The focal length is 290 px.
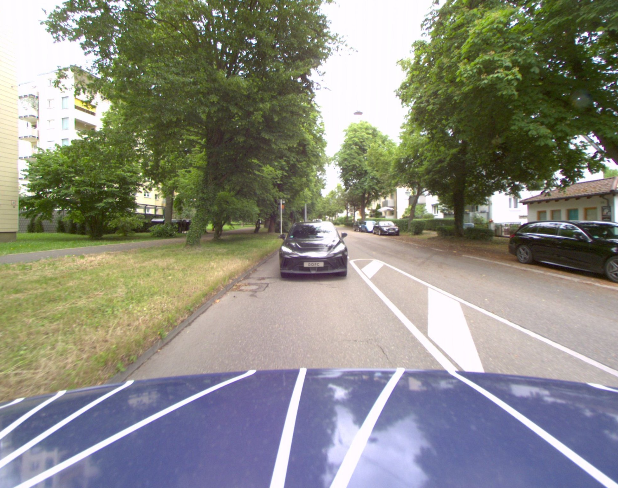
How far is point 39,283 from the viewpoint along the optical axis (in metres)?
5.95

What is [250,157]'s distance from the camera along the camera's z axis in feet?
33.5

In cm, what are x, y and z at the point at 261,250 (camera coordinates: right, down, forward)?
(-228, 30, 1367)

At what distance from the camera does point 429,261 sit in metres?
11.1

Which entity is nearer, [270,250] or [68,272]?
[68,272]

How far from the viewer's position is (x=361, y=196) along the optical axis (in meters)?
46.1

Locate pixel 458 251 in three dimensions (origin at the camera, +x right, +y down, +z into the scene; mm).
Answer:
(7166, 342, 14059)

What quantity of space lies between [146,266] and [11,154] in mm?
14967

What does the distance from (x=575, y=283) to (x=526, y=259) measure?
203 centimetres

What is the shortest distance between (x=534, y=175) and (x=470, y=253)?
4.87m

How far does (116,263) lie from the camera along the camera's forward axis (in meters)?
9.02

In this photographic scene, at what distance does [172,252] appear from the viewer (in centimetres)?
1186

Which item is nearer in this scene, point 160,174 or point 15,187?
point 160,174

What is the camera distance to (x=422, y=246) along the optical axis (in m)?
16.7

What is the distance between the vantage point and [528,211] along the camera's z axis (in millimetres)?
22551

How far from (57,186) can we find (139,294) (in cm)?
1580

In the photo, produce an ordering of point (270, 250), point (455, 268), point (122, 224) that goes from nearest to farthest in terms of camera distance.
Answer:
point (455, 268) < point (270, 250) < point (122, 224)

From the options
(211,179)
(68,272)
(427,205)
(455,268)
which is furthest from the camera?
(427,205)

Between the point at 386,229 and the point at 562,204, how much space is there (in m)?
12.3

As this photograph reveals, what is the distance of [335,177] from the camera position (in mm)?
44908

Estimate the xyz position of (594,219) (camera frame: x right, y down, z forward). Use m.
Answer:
(17.44, -1.53, 17.93)

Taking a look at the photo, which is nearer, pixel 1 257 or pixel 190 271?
pixel 190 271

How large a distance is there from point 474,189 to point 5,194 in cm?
2916
